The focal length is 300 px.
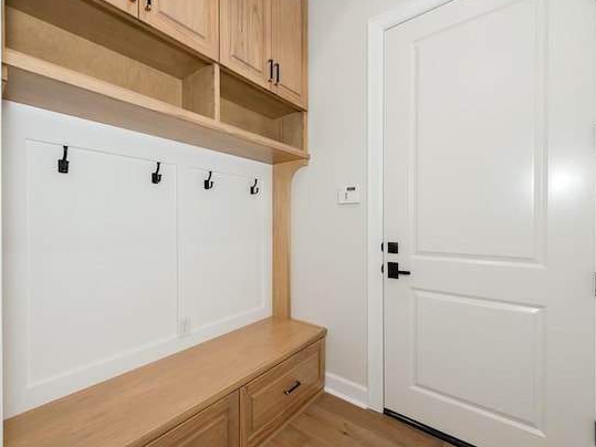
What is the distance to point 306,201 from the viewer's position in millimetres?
2126

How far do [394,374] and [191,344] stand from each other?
1.18 meters

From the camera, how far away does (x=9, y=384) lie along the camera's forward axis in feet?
3.50

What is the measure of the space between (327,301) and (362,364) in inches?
16.8

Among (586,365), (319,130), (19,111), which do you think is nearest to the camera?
(19,111)

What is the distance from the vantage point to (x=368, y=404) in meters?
1.85

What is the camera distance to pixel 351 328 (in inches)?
76.4

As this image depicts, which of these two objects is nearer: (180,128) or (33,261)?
(33,261)

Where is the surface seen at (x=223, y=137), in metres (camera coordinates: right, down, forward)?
(-0.39, -0.45, 1.55)

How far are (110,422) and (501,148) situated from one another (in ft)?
6.58

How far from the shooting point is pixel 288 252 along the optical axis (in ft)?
7.21

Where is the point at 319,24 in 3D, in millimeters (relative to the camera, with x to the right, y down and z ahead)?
(137, -1350, 2064)

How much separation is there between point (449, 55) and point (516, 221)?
90cm

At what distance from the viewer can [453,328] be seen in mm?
1606

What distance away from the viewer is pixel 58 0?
1.04 metres

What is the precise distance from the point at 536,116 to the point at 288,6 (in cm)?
153

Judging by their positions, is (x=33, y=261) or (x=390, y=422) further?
(x=390, y=422)

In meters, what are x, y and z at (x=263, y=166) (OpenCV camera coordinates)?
(-0.26, -0.42, 2.19)

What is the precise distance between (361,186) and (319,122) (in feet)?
1.81

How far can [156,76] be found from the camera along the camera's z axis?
1515mm

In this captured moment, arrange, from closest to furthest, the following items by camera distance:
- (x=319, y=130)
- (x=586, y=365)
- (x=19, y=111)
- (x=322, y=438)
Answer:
(x=19, y=111) < (x=586, y=365) < (x=322, y=438) < (x=319, y=130)

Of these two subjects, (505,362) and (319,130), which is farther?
(319,130)

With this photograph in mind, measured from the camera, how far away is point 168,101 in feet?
5.11
